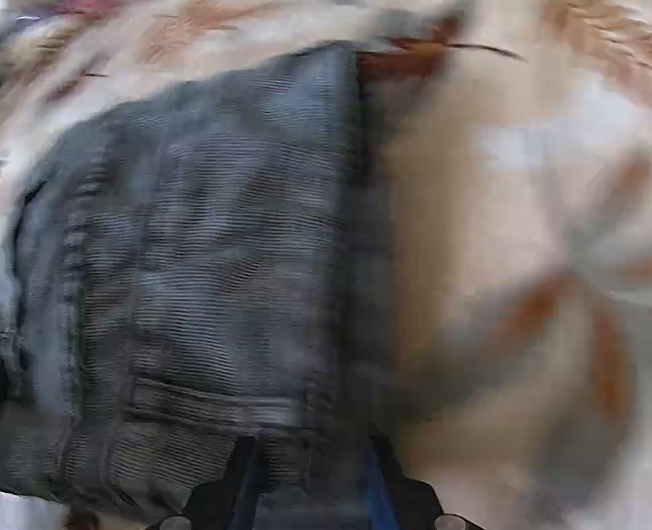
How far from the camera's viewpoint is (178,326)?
0.399 ft

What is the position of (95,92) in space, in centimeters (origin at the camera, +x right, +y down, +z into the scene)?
(-21.2, -17.4, 32.8)

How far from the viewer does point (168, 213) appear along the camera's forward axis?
139 millimetres

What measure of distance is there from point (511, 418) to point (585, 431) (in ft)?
0.082

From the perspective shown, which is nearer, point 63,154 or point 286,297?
point 286,297

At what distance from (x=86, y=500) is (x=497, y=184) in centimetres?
19.2

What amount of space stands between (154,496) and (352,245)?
0.100 metres

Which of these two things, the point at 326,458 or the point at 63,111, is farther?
the point at 63,111

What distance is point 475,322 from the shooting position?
13.0cm

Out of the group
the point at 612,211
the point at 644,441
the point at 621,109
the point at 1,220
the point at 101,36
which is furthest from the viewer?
the point at 101,36

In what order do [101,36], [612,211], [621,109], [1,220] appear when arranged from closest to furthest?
1. [612,211]
2. [621,109]
3. [1,220]
4. [101,36]

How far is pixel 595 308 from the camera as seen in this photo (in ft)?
0.385

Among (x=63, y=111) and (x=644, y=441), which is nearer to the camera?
(x=644, y=441)

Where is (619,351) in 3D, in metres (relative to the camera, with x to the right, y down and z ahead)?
(0.095, 0.023, 0.108)

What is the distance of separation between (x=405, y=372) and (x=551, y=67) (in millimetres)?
169

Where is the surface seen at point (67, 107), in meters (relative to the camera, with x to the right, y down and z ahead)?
(-0.253, -0.171, 0.339)

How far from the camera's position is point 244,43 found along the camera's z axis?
267 mm

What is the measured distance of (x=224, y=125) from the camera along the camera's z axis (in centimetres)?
15.2

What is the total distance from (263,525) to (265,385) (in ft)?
0.152

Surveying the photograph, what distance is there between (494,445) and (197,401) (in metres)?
0.090

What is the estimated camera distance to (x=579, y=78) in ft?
0.543

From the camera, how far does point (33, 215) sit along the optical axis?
15.8cm

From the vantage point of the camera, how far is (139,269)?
0.133m
